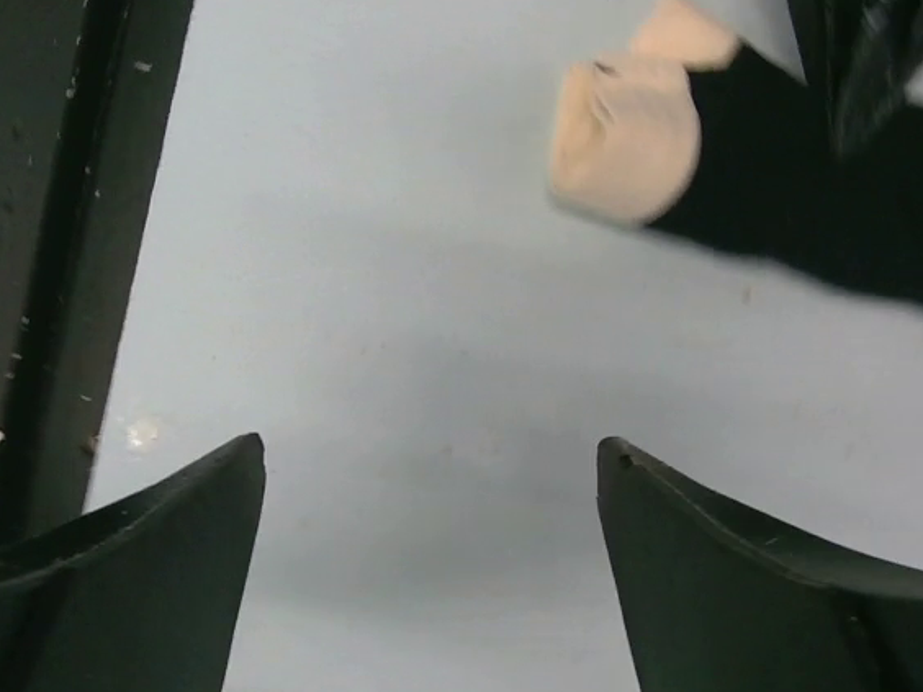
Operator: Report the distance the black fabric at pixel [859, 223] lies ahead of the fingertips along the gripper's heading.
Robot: The approach-axis offset between the TCP and the black fabric at pixel [859, 223] is 14.2 centimeters.
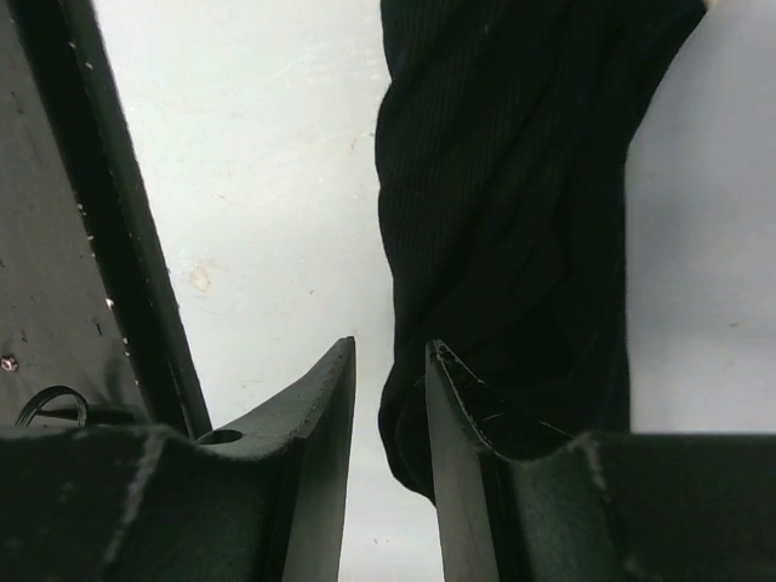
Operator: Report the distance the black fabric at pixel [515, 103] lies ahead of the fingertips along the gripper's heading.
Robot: The approach-axis offset between the TCP and the black fabric at pixel [515, 103] is 3.7 centimeters.
